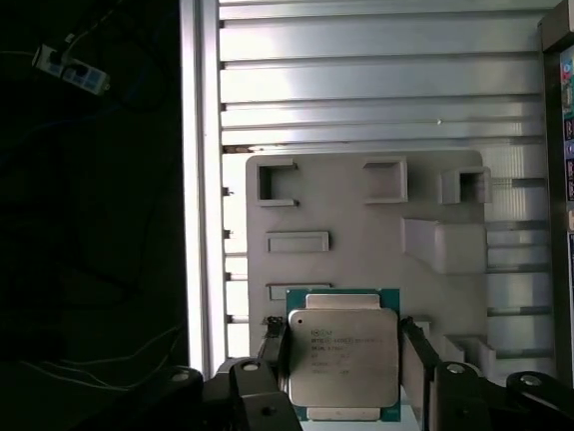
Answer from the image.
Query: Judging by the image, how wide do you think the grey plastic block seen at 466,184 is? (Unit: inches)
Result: 1.7 inches
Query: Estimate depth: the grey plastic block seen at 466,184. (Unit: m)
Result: 0.349 meters
